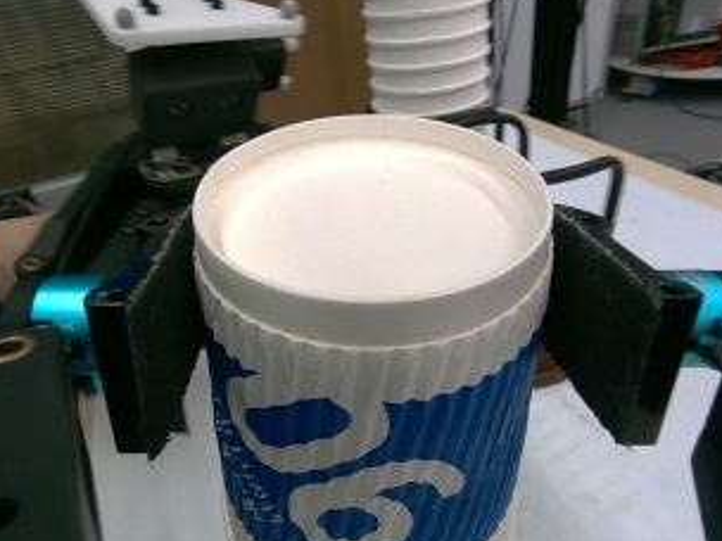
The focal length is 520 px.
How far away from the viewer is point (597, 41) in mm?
2140

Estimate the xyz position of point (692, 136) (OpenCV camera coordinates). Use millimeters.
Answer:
(1337, -544, 2162)

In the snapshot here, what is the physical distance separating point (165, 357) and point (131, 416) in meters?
0.011

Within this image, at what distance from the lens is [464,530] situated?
0.098m

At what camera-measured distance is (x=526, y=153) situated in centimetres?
32.2

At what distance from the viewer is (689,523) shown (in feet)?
0.767

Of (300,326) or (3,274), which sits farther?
(3,274)

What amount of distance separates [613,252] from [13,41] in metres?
2.528

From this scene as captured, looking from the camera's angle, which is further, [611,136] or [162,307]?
[611,136]

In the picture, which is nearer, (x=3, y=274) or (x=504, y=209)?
(x=504, y=209)

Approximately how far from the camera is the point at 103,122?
7.389ft

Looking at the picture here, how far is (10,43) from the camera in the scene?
77.10 inches

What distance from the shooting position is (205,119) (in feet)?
0.618

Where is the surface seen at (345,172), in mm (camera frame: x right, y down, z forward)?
(-3, -19, 101)

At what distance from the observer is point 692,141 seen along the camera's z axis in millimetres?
2133

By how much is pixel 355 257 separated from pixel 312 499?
0.043 meters

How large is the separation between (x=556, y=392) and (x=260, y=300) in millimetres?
268

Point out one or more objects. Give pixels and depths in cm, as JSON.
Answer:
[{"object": "cup", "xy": [371, 221], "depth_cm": 8.8}]
